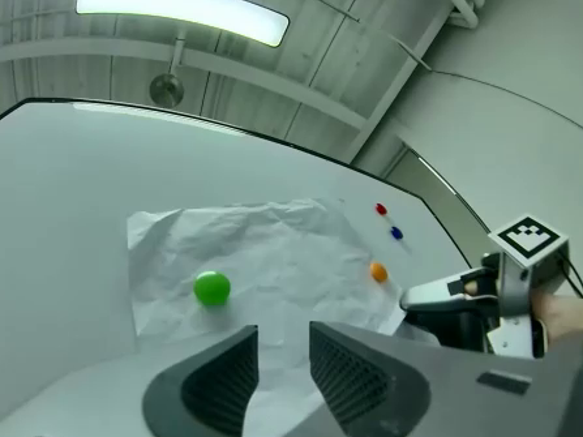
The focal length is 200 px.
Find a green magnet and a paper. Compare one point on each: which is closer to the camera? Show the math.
Green magnet: pixel (213, 286), depth ≈ 14.1 cm
Paper: pixel (260, 264), depth ≈ 19.5 cm
Compare the depths: 14.1 < 19.5
Closer: green magnet
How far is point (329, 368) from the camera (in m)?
0.081
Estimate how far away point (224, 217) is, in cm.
21.5
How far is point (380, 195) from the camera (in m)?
0.482
